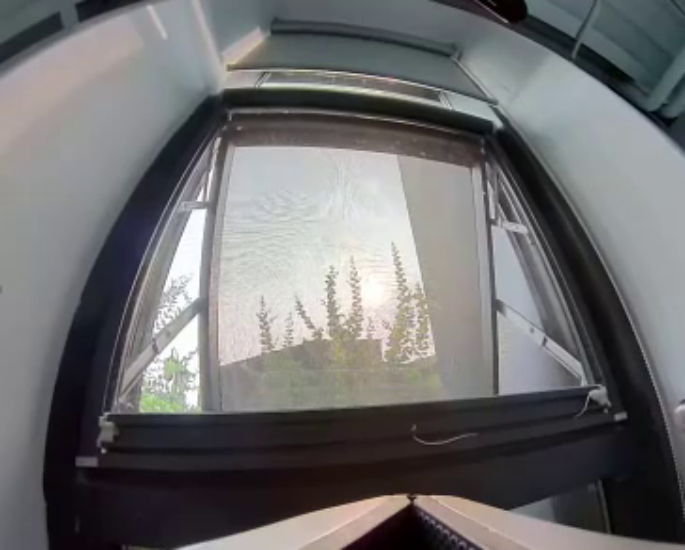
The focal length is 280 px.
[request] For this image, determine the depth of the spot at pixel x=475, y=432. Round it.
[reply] 25 centimetres
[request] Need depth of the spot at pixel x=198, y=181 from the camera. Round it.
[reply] 62 centimetres
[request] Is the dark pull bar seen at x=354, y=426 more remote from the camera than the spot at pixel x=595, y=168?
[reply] No
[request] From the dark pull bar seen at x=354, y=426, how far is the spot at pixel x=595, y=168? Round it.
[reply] 63 centimetres
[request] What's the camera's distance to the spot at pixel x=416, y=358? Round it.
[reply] 63 centimetres
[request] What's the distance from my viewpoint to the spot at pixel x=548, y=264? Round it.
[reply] 45 centimetres
